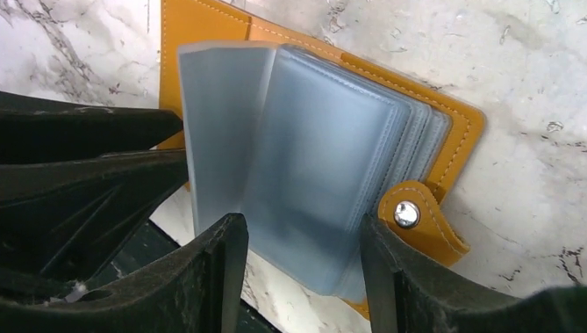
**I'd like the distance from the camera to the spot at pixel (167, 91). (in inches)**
about 8.5 inches

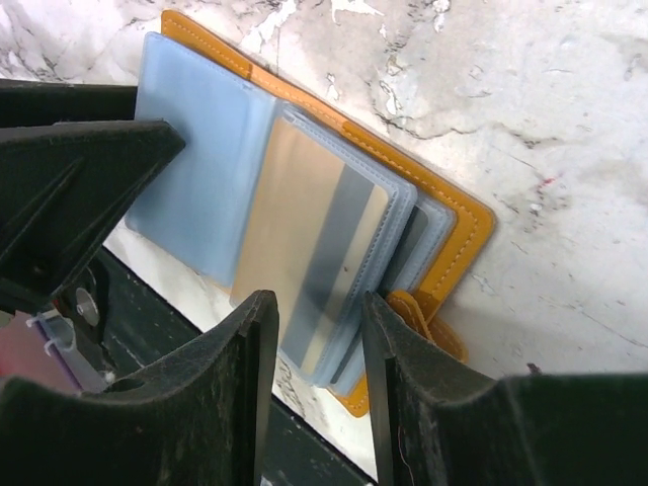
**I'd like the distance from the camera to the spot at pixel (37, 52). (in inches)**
about 10.7 inches

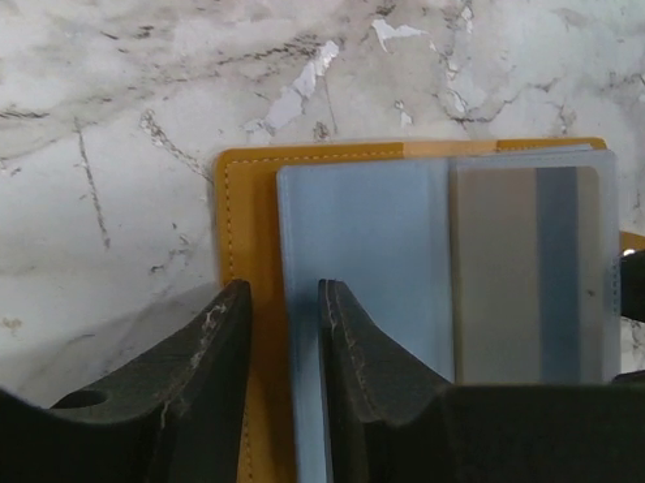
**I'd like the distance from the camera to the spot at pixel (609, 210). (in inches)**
about 5.7 inches

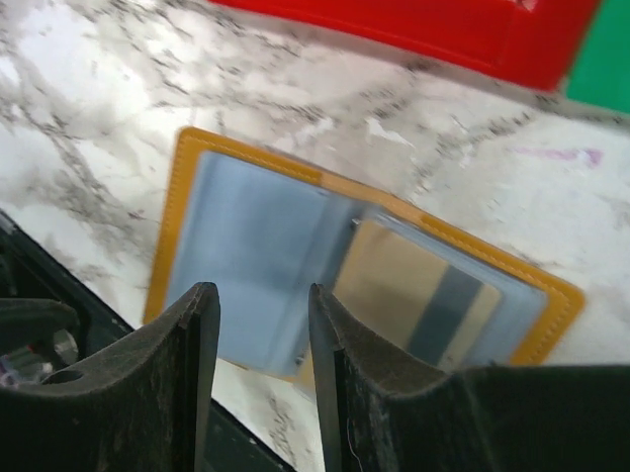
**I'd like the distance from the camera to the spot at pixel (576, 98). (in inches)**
about 4.4 inches

